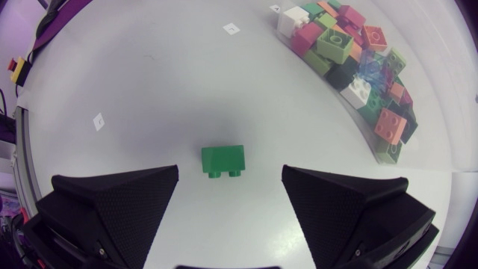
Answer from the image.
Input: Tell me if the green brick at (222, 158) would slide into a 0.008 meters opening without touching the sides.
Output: Nope.
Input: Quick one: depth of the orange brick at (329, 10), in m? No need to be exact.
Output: 0.10 meters.
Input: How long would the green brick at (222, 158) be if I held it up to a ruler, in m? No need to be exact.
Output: 0.03 meters.
